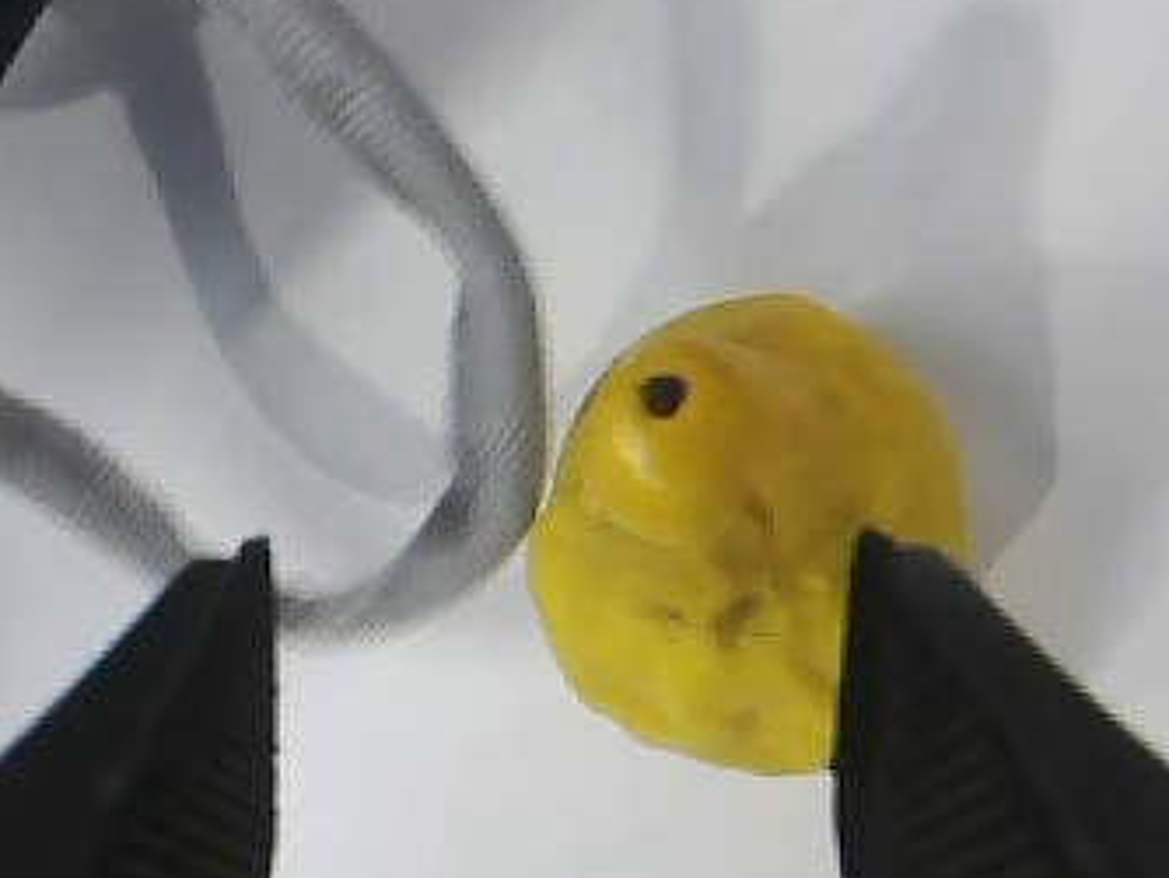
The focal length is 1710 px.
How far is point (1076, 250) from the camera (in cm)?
29.9
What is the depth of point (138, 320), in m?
0.380
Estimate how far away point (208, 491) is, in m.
0.366
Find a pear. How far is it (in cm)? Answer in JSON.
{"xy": [750, 526], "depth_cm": 24.3}
